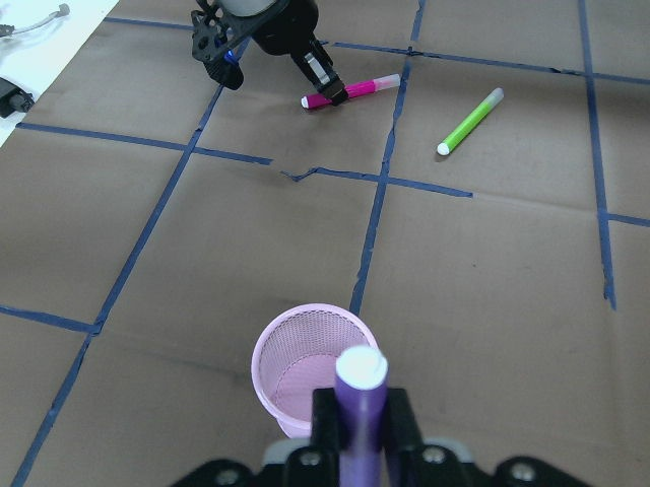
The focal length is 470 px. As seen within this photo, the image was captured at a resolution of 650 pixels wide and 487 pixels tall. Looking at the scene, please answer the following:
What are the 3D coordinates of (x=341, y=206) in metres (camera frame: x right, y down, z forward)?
(0.014, -0.041, 0.522)

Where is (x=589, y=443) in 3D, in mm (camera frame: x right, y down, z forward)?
(214, 165, 384)

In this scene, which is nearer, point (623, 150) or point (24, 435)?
point (24, 435)

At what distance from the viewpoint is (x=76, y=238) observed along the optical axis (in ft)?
1.662

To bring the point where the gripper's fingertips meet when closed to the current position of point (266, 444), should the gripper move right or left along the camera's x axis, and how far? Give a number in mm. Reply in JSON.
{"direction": "left", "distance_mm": 64}

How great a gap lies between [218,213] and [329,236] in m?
0.127

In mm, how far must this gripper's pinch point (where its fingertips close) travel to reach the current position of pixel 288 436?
252

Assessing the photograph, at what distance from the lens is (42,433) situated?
0.398 m

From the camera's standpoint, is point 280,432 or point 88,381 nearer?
point 280,432

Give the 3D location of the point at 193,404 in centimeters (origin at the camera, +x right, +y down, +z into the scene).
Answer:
(-11.8, 14.1, 40.9)

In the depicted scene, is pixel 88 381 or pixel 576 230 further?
pixel 576 230

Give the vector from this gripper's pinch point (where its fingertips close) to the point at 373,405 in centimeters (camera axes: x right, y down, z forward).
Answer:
(0.1, -1.0, -2.1)

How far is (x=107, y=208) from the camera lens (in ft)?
1.733

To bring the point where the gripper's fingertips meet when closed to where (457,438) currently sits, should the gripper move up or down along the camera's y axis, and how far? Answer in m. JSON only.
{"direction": "down", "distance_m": 0.104}

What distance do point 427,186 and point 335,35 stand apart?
11.95 inches

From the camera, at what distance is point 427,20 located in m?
0.701

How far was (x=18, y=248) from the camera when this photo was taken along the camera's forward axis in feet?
1.646

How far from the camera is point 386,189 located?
53.3 centimetres

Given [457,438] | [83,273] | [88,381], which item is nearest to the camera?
[457,438]

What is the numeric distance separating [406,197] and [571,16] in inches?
17.05

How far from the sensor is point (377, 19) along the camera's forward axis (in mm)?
706

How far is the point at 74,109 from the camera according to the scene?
618mm

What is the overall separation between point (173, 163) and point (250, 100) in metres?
0.136

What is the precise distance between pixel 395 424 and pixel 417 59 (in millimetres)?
614

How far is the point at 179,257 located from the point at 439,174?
0.996ft

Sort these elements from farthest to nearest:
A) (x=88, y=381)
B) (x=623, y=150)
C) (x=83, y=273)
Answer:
(x=623, y=150)
(x=83, y=273)
(x=88, y=381)

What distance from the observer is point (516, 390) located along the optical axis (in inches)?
16.12
